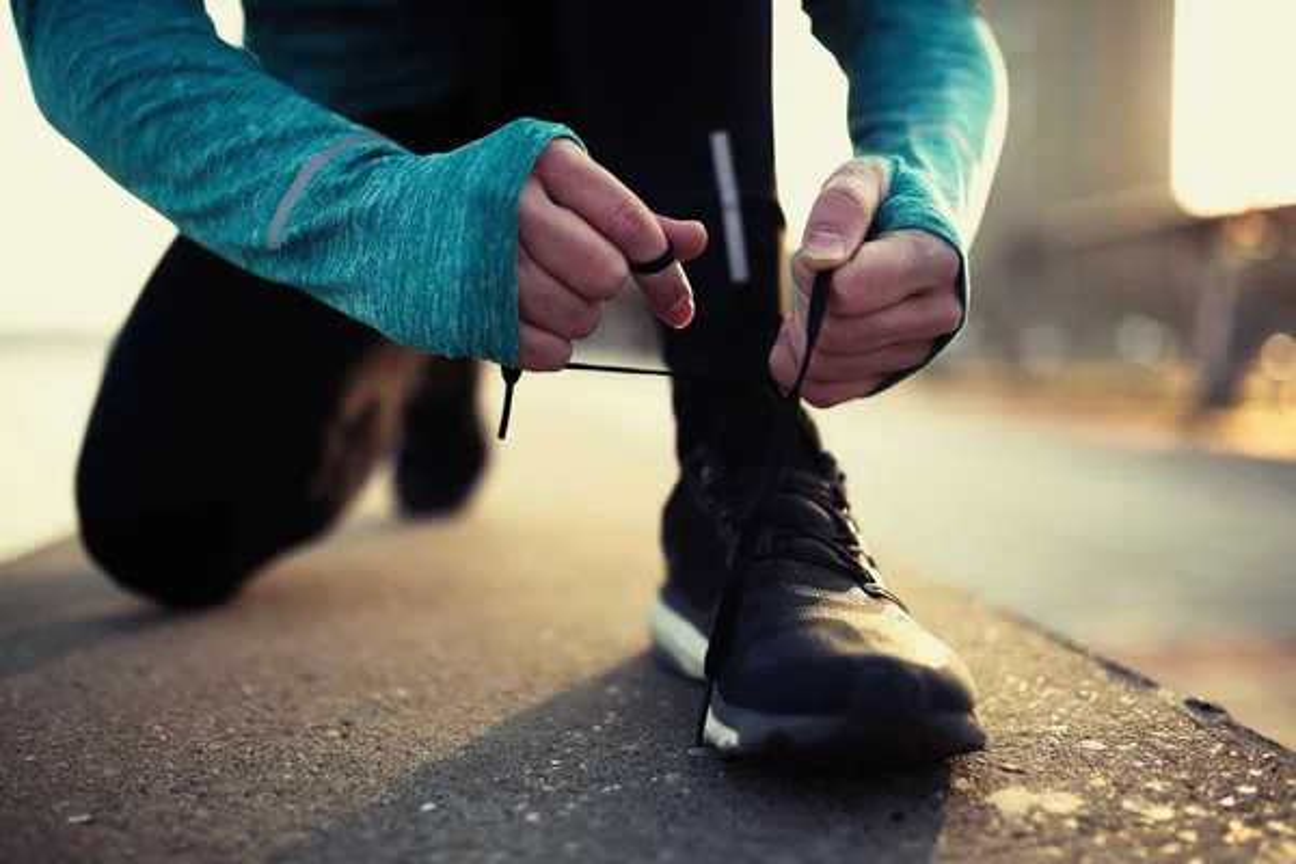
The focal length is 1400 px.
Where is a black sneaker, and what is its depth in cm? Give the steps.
Location: (800, 612)
Edges: (696, 452), (895, 763)
Apparent size = √((895 − 696)² + (763 − 452)²) = 369 px
Real size ≈ 15.0 cm
Depth = focal length × real size ÷ apparent size = 1400 × 15.0 ÷ 369 = 56.9 cm
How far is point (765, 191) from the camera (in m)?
0.716
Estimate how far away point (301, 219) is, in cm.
59.5
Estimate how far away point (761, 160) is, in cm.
71.7
